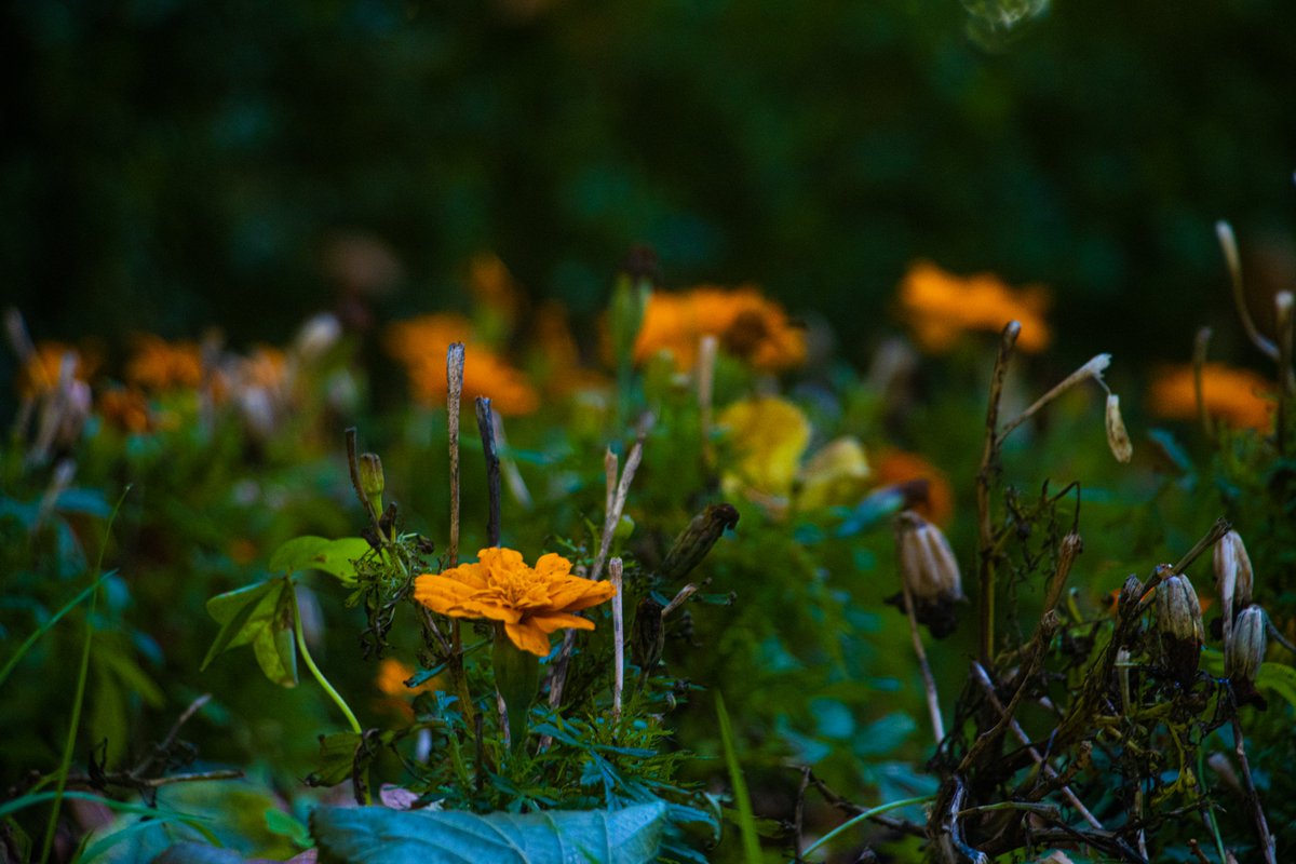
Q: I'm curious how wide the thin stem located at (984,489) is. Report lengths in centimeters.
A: 0.3 centimetres.
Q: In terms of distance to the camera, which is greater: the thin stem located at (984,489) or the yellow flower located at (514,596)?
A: The thin stem.
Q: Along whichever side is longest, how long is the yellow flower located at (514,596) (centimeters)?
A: 3.8 centimetres.
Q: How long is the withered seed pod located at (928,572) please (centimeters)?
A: 3.1 centimetres.
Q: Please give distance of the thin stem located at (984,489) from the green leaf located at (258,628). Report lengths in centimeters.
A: 16.6 centimetres.
